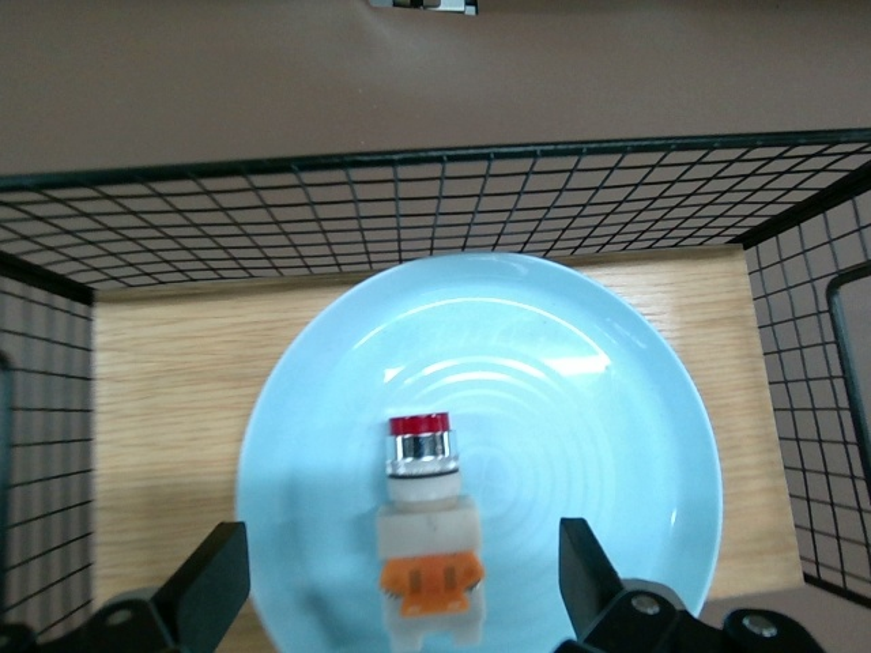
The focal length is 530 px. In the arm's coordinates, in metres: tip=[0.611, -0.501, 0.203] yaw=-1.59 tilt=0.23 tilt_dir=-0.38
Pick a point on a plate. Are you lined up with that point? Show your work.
Plate: pixel (579, 418)
Where the gripper would land: (404, 501)
Gap right in the picture ≈ 0.079 m
Gap up in the picture ≈ 0.032 m
Picture right, in the arm's axes = (cos(yaw), sin(yaw)) = (cos(-1.59), sin(-1.59)) = (-0.019, -1.000)
Picture up, in the arm's axes = (-sin(yaw), cos(yaw)) = (1.000, -0.019)
Move = gap right × picture right + gap up × picture up = 0.079 × (-0.019, -1.000) + 0.032 × (1.000, -0.019) = (0.030, -0.080) m
Goal = tip + move = (0.611, -0.501) + (0.030, -0.080) = (0.641, -0.581) m
Length of the move = √(0.030² + (-0.080)²) = 0.085 m
Lined up (within 0.02 m)? 0.085 ≥ 0.02, so no
